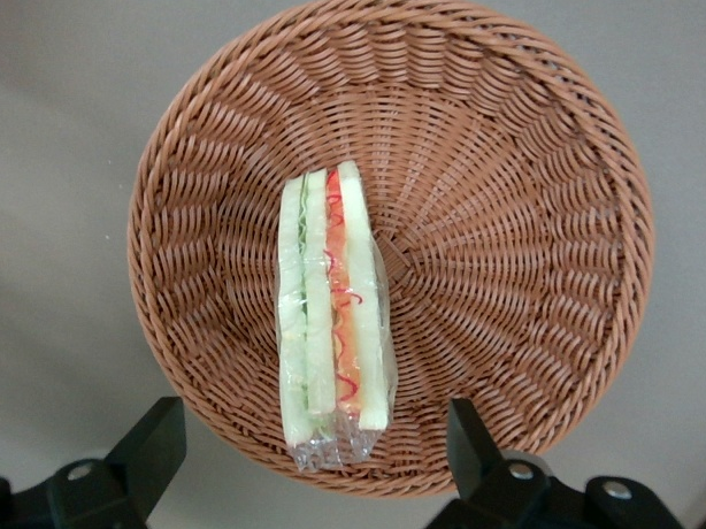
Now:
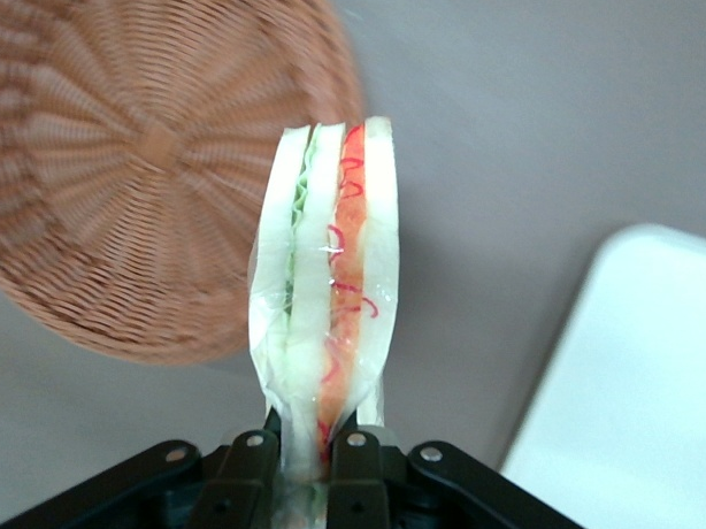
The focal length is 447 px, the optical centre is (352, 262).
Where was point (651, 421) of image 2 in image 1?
out of view
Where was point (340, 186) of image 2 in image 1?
moved
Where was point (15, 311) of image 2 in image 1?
[149, 384]
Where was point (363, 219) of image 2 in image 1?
moved
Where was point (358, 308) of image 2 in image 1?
moved
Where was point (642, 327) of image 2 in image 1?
out of view
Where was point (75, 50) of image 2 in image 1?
[304, 142]
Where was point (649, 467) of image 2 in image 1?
out of view
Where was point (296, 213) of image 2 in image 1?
moved
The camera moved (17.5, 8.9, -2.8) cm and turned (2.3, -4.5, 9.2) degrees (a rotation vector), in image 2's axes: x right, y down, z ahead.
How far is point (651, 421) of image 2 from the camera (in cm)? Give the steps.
Match in image 1: out of view, so can't triangulate
Depth by eye ≈ 33.1 cm
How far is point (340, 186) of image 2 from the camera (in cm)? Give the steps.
Match in image 1: it moved, so can't triangulate
Depth by eye ≈ 16.1 cm
